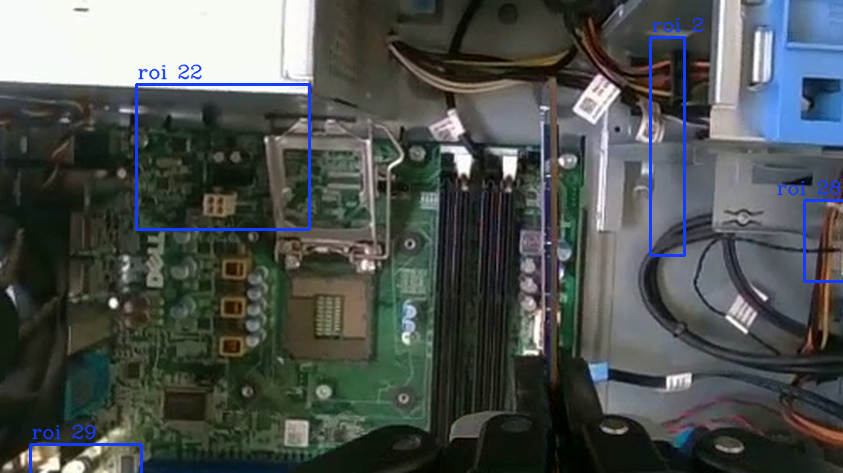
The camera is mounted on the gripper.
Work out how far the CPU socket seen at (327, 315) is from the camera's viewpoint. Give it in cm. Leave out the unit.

31.7

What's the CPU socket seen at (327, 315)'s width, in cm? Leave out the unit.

4.2

